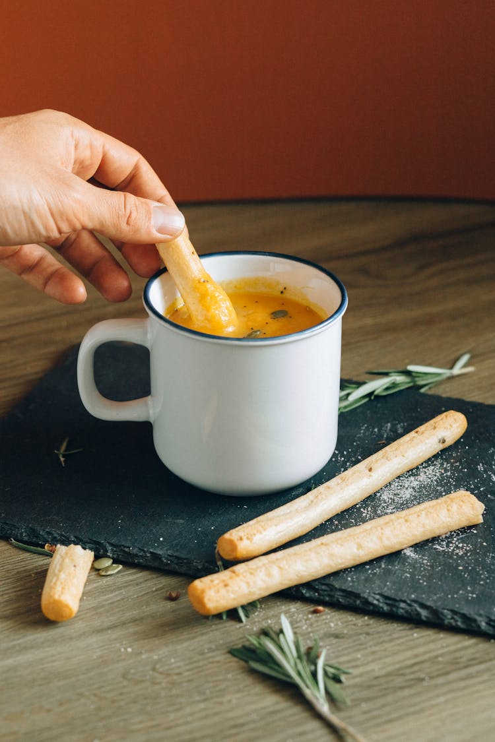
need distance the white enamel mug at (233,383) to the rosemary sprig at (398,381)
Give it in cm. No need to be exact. 15 centimetres
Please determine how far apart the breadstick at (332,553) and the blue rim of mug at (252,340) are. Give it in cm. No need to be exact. 9 centimetres
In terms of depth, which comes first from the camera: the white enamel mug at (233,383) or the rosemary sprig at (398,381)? the white enamel mug
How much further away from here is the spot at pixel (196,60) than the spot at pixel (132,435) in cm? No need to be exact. 25 centimetres
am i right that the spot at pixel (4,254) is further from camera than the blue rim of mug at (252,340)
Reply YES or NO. YES
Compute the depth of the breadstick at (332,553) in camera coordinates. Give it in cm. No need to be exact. 55 centimetres
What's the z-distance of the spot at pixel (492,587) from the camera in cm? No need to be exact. 55 centimetres
